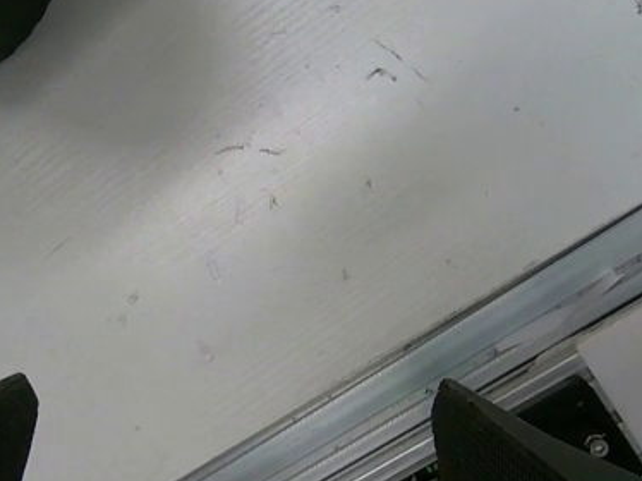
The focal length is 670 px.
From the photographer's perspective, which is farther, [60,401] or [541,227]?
[60,401]

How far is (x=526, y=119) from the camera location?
13.90 inches

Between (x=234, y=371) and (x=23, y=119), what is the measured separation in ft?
0.608

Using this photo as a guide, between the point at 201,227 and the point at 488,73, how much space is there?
0.549ft

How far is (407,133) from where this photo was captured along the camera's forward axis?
0.358m

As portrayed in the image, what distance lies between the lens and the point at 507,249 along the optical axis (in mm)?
363

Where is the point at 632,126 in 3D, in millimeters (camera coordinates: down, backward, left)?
(-55, -350, -151)

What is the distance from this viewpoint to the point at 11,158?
37.4 cm

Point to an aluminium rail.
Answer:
(431,378)

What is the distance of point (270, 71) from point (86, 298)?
0.165m

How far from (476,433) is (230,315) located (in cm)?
27.1

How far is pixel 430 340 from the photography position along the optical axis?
1.231 feet

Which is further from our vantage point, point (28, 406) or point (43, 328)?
point (43, 328)

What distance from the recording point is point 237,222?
14.62 inches

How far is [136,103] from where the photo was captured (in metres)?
0.365

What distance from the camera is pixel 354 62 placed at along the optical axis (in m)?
0.355

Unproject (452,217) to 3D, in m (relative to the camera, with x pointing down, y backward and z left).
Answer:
(-0.011, -0.363, -0.068)
